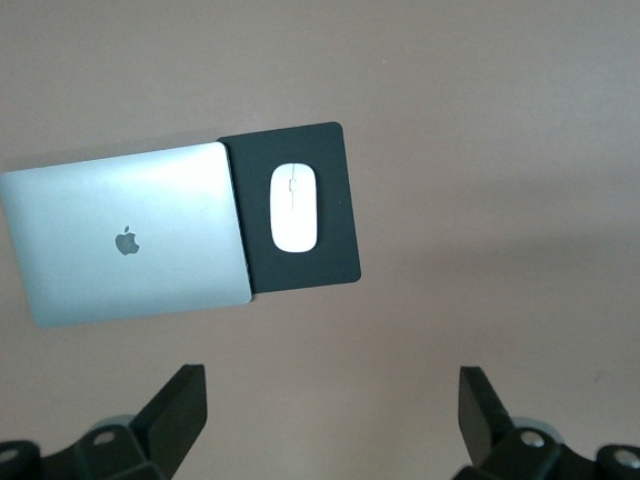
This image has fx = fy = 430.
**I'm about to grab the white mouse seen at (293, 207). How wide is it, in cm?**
About 5.8 cm

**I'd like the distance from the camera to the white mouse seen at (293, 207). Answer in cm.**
About 53.7 cm

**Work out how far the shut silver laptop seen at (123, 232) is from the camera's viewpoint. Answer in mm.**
About 554 mm

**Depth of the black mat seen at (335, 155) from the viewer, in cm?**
About 54.5 cm

